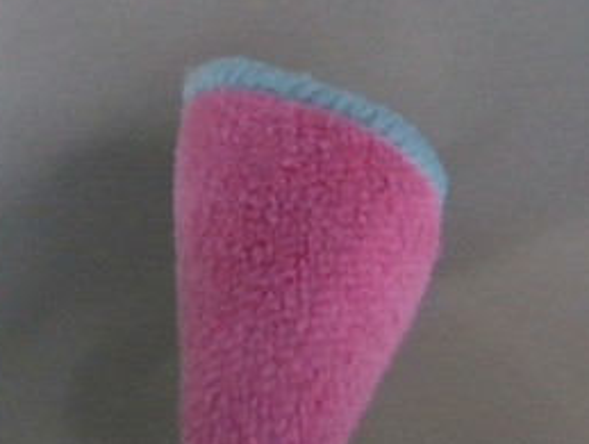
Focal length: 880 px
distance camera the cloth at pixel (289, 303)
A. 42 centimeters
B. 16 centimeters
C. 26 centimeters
B.
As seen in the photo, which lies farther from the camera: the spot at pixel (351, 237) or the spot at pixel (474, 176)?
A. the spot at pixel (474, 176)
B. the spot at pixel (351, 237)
A.
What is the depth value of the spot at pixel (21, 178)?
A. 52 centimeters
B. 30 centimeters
B.
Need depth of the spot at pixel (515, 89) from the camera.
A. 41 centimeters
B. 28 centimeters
B.
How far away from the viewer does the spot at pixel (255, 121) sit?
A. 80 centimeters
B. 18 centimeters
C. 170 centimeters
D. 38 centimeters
B.
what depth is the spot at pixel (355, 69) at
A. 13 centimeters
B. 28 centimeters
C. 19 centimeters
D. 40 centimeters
B.
